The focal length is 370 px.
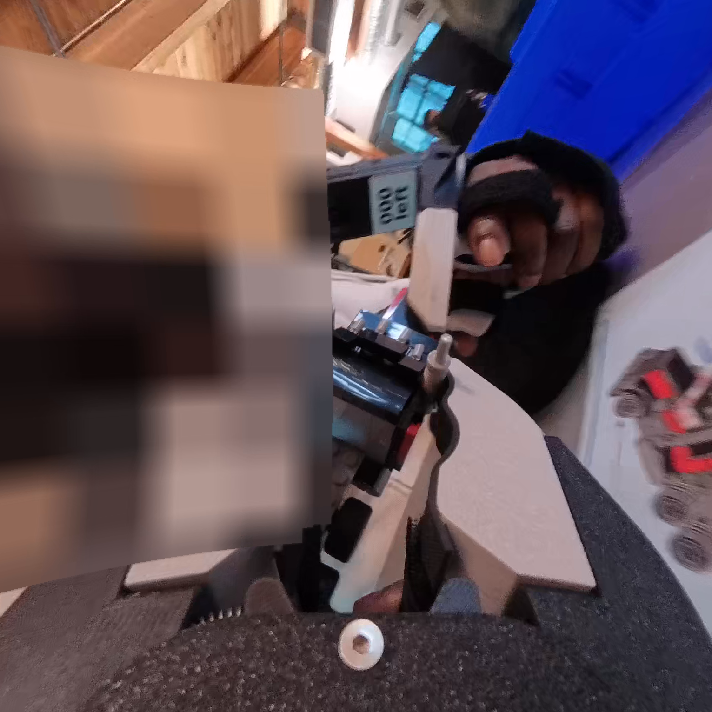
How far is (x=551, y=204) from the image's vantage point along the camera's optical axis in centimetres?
16.7

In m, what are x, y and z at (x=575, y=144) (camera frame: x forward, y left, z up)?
(0.282, -0.162, 0.152)

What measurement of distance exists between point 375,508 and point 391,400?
1.141ft

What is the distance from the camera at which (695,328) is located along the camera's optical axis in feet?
0.472

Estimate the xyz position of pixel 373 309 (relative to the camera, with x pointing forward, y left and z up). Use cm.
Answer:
(49.5, -2.5, 5.6)

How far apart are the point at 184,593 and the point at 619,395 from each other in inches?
7.10

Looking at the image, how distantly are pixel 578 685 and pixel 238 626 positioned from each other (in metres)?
0.045

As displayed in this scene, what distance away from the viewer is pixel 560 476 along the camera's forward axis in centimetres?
7.8

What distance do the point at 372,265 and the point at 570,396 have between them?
2101 millimetres

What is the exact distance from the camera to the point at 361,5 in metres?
4.860

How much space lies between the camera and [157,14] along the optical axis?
125.15 inches

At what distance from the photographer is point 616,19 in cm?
21.4

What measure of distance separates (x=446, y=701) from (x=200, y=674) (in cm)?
3.1

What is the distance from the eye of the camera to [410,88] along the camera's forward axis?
448.4cm

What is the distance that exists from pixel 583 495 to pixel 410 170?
0.218 meters

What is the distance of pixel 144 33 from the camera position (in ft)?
10.153

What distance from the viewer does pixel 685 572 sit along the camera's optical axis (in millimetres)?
100

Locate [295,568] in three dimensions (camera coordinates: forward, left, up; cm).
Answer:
(10.1, 1.7, -6.1)
